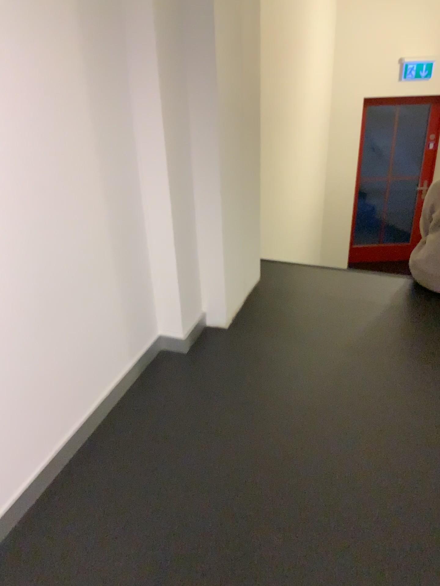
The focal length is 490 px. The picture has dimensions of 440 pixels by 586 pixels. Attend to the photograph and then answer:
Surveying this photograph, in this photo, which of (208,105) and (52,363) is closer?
(52,363)

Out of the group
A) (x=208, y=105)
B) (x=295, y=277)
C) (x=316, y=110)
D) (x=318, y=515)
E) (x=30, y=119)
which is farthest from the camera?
(x=316, y=110)

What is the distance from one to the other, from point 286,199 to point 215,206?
2.38 metres

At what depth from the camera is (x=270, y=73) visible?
349 cm

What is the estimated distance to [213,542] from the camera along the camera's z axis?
1443 millimetres

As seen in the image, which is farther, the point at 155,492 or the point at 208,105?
the point at 208,105

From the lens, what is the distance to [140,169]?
1.85m

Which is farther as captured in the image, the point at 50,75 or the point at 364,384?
the point at 364,384

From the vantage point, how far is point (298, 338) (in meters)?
2.39

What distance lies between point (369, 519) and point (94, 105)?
158cm

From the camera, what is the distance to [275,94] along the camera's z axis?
378cm

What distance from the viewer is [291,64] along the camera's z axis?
386 cm

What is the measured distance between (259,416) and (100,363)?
65 centimetres

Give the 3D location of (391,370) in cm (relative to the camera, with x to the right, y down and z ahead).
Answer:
(75, 37, 213)

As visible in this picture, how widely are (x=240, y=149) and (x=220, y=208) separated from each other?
1.21 feet

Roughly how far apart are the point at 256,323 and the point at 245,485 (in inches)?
40.1

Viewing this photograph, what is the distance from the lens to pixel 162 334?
2273mm

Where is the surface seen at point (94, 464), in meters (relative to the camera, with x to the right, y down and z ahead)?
(-0.44, 0.62, 1.72)

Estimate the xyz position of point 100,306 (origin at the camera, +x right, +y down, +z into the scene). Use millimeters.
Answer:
(-441, 75, 1834)

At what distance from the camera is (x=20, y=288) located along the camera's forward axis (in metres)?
1.42

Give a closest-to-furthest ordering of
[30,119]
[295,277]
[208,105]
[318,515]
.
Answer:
[30,119], [318,515], [208,105], [295,277]

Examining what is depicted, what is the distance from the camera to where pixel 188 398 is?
6.64 feet

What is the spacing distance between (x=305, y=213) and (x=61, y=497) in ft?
11.9
